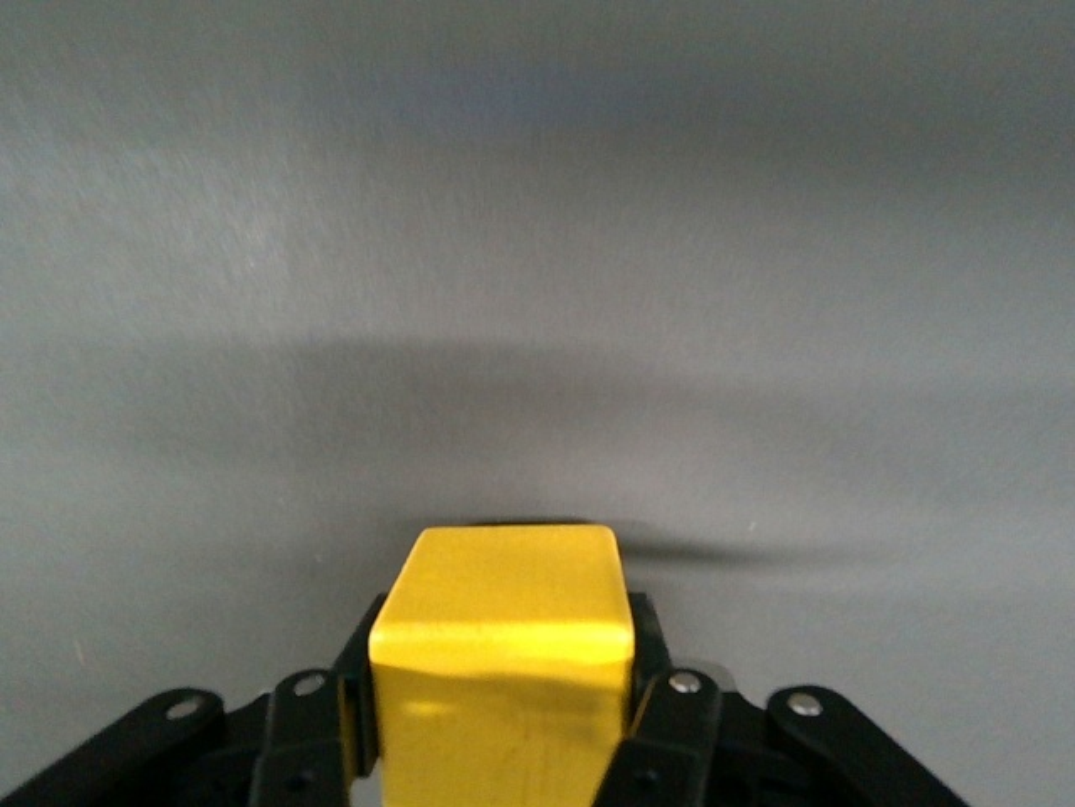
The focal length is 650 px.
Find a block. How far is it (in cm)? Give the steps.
Location: (499, 648)
Edge pixels: (370, 665), (632, 665)
Size in the image = 632 - 370 = 262 px
Physical size ≈ 4.8 cm
Distance from the camera = focal length × physical size / size in the image = 650 × 4.8 / 262 = 11.9 cm
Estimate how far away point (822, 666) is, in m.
0.186
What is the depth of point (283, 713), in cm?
10.7
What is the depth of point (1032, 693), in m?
0.186
